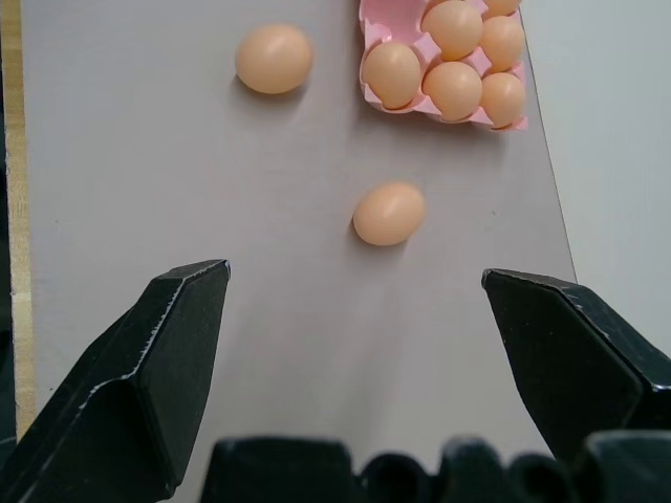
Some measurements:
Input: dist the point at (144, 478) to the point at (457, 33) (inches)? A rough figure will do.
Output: approx. 12 inches
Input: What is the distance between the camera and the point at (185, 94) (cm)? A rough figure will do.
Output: approx. 24 centimeters
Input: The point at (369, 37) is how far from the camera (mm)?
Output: approx. 269 millimeters
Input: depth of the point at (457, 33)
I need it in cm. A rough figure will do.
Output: approx. 28 centimeters
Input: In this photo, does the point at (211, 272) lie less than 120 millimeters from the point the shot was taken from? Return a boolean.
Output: true
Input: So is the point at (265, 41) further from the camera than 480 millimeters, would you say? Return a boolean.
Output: false
